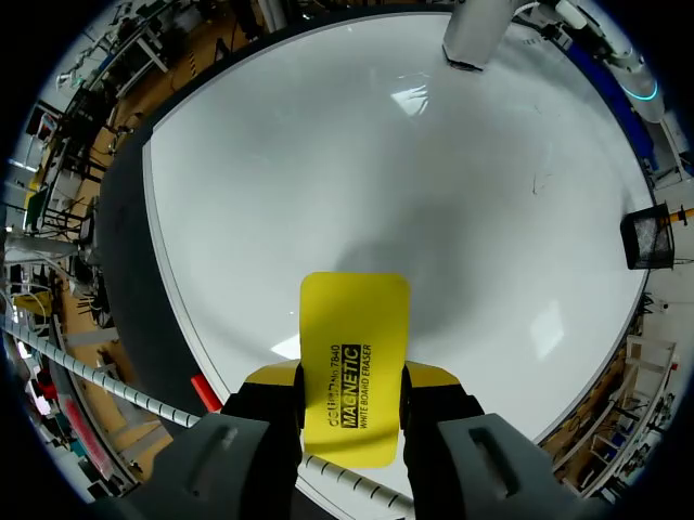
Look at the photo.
depth of the yellow eraser at (352, 363)
No need to be exact.
9 centimeters
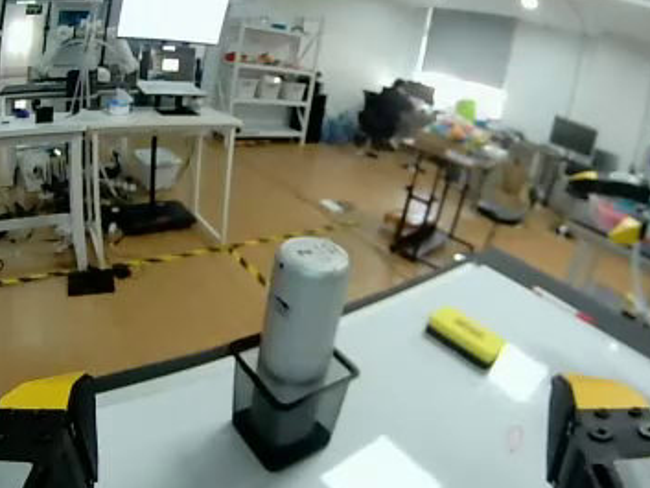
depth of point (599, 96)
No need to be exact.
344 centimeters
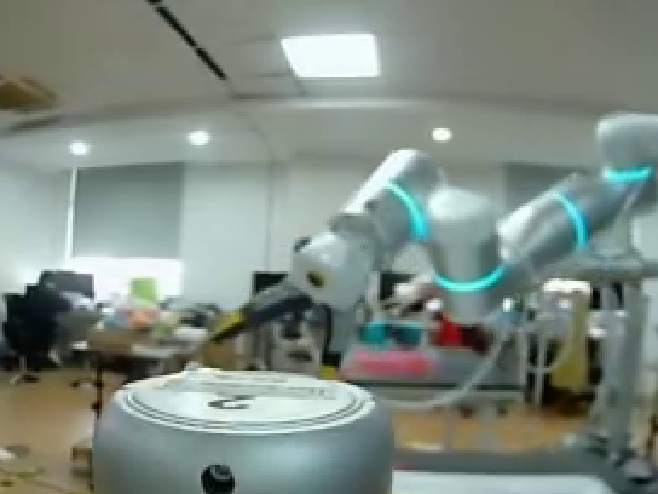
depth of point (199, 265)
No need to be exact.
500 centimeters
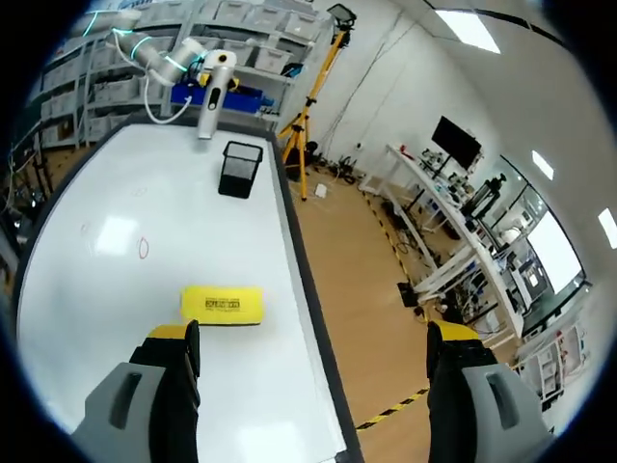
depth of the holder at (239, 169)
No need to be exact.
36 centimeters
